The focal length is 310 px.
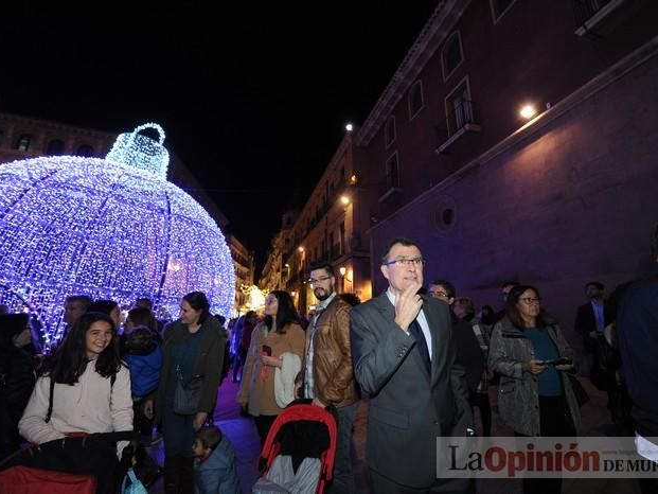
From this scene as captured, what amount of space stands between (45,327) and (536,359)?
672 centimetres

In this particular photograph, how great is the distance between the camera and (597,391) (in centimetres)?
624

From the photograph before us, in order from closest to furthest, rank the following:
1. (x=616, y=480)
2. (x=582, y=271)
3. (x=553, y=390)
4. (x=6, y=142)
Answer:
1. (x=553, y=390)
2. (x=616, y=480)
3. (x=582, y=271)
4. (x=6, y=142)

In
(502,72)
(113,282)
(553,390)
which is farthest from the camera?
(502,72)

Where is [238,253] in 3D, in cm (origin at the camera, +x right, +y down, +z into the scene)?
(-1620, 124, 5723)

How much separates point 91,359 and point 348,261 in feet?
57.4

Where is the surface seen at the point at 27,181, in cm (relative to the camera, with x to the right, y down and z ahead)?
(-496, -107, 535)

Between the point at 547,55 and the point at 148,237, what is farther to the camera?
the point at 547,55

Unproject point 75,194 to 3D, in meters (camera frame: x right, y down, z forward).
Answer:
(-4.28, -0.89, 5.48)

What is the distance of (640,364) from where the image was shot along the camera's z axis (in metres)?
1.49

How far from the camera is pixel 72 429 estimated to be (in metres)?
2.17

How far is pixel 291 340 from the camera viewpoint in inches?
130

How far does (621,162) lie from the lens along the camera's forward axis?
6187mm

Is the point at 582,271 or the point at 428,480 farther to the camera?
the point at 582,271

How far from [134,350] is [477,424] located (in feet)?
16.2

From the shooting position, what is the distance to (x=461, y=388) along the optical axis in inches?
75.8

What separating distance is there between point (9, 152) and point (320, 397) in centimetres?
3488

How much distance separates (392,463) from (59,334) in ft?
18.7

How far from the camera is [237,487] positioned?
287 cm

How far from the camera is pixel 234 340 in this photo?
984 cm

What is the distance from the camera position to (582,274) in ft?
22.5

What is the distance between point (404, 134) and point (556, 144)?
8426mm
